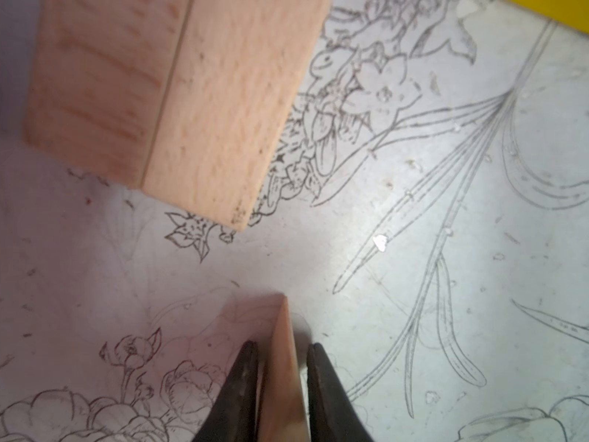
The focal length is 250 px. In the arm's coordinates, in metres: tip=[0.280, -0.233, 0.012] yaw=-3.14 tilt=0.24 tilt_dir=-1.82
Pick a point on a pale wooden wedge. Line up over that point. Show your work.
Pale wooden wedge: at (281, 382)
Where the gripper would land: (284, 357)
Offset right in the image ≈ -0.002 m
Offset up in the image ≈ 0.007 m, ignoring height (the point only appears below the landing spot because of the viewpoint)
Image right, in the arm's axes = (cos(yaw), sin(yaw)) = (cos(-3.14), sin(-3.14)) = (-1.000, -0.002)
Image up, in the arm's axes = (-sin(yaw), cos(yaw)) = (0.002, -1.000)
Move = offset right × image right + offset up × image up = -0.002 × (-1.000, -0.002) + 0.007 × (0.002, -1.000) = (0.002, -0.007) m
Goal = tip + move = (0.280, -0.233) + (0.002, -0.007) = (0.282, -0.240) m
Length of the move = √(0.002² + (-0.007)²) = 0.007 m
Lined up before moving (within 0.02 m)? 0.007 < 0.02, so yes
